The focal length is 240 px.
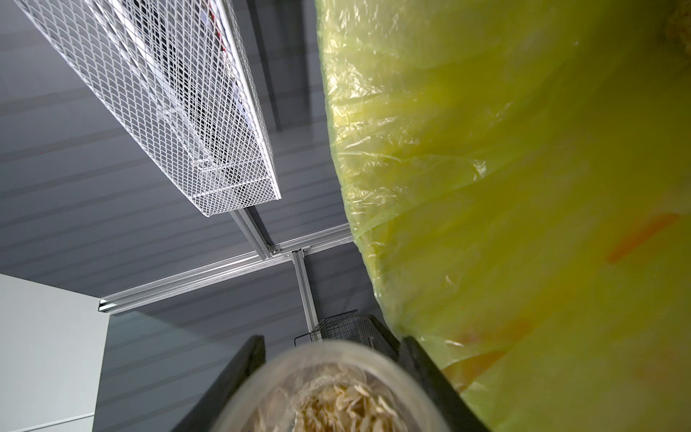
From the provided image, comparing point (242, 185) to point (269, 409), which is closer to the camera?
point (269, 409)

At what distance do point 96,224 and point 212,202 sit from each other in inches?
13.22

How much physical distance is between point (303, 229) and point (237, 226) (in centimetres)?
18.3

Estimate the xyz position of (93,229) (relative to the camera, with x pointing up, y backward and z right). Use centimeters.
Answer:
(-3.0, -46.6, -46.5)

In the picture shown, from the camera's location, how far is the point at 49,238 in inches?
17.80

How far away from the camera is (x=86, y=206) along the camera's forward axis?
421mm

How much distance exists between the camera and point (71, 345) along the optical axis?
1089 mm

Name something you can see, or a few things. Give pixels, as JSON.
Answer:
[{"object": "narrow clear jar", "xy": [336, 378]}]

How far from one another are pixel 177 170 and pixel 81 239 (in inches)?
16.40

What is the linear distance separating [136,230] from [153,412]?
1.386 feet

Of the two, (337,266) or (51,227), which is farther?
(337,266)

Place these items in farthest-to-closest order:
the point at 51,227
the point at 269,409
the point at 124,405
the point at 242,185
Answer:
1. the point at 124,405
2. the point at 51,227
3. the point at 242,185
4. the point at 269,409

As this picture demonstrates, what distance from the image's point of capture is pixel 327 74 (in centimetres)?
14.8

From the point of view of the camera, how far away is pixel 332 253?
2.493ft

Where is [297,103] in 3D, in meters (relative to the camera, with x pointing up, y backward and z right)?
(0.160, -0.380, -0.058)

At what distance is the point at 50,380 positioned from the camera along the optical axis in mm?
1141

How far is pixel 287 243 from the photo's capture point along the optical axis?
74.0 centimetres

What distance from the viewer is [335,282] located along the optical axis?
0.721 metres
